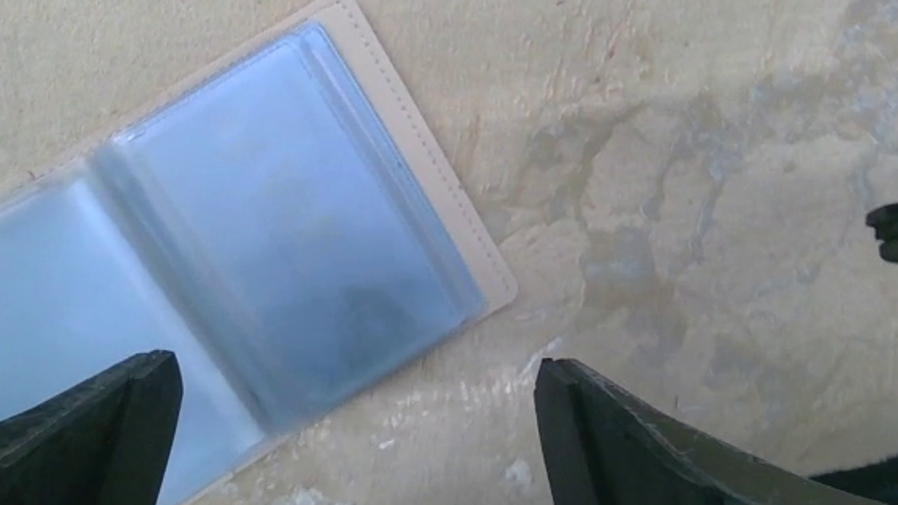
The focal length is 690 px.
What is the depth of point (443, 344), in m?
0.213
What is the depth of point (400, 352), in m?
0.199
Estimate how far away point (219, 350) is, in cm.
19.5
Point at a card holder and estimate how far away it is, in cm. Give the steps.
Pixel: (256, 238)
Edge pixels: (103, 141), (277, 436)
Span in pixels = sqrt((277 - 103)^2 + (436 - 141)^2) = 342 px
True span: about 9.6 cm
Depth = focal length * true span / span in pixels = 690 * 9.6 / 342 = 19.4 cm
